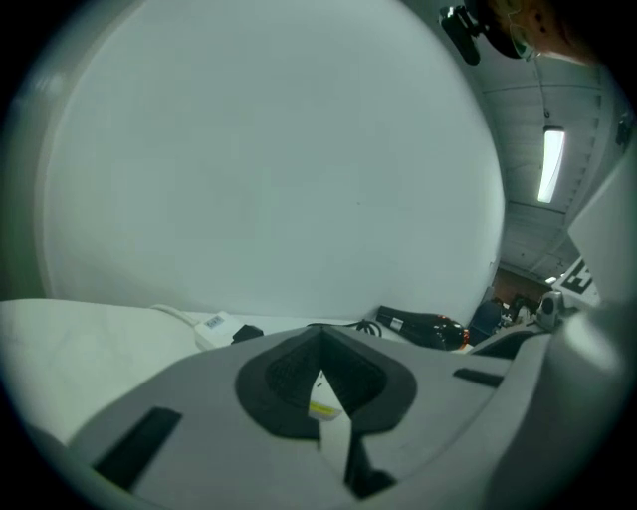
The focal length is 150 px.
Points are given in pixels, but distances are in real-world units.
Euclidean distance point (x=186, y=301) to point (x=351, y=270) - 29 cm
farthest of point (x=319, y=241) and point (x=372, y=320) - Point (x=372, y=320)
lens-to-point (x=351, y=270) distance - 29 cm
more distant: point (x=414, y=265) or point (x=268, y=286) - Point (x=414, y=265)
